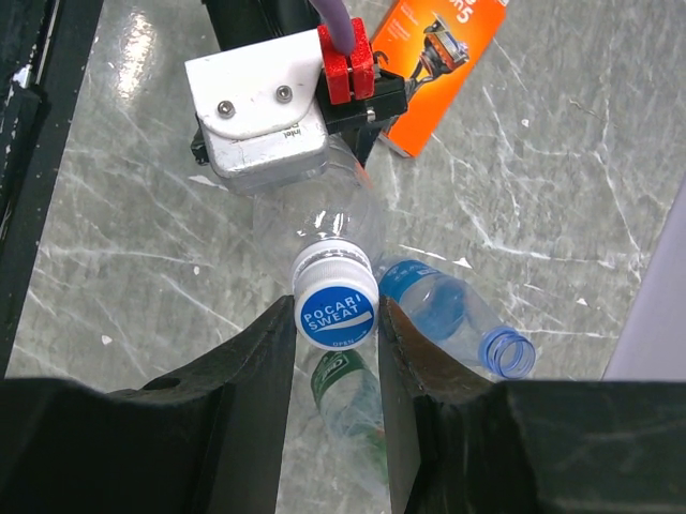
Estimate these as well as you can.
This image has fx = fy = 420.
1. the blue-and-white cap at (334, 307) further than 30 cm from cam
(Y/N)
N
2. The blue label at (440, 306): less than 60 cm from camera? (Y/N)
Y
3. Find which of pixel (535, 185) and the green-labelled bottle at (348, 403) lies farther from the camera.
It would be pixel (535, 185).
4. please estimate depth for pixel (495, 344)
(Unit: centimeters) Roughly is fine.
Somewhere near 27 cm.
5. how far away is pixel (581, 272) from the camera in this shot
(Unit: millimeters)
Depth: 551 mm.
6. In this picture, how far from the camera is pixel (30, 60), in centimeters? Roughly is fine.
About 34 cm.
